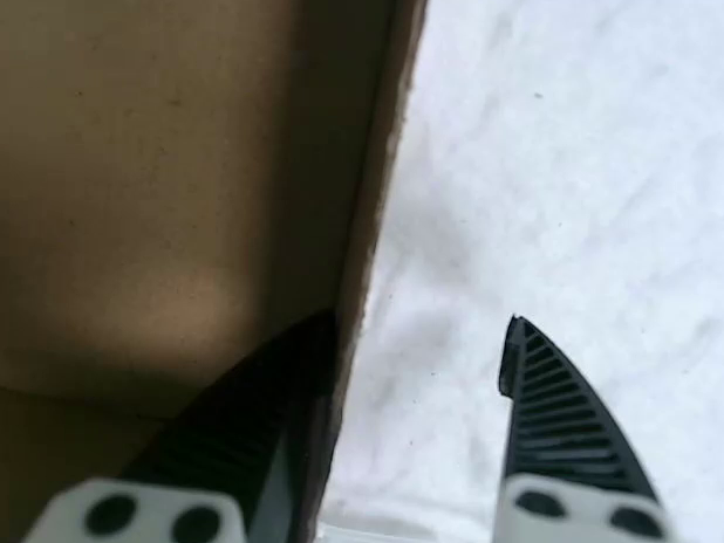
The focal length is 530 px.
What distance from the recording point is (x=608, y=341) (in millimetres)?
136

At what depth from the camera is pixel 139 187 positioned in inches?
5.13

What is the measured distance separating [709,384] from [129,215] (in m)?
0.16

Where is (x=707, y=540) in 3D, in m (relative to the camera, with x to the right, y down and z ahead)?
(0.102, 0.079, 0.152)

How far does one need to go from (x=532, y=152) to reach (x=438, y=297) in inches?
1.65

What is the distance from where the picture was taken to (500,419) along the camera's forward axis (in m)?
0.14

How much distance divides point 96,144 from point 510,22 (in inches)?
3.92

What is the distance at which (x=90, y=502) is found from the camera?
75 mm

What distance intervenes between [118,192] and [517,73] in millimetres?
98

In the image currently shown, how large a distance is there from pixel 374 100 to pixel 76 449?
0.11 m

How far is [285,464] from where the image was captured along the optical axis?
96 millimetres

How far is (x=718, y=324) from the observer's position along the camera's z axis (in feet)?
0.44

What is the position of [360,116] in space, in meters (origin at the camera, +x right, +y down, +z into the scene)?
(0.000, -0.036, 0.124)

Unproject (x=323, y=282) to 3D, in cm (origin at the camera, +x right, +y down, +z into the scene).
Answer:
(-1.0, 0.3, 13.5)

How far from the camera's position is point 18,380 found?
5.68 inches

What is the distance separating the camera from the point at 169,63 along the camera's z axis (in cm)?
12.2

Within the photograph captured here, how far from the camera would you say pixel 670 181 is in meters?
0.12

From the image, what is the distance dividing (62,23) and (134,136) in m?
0.03
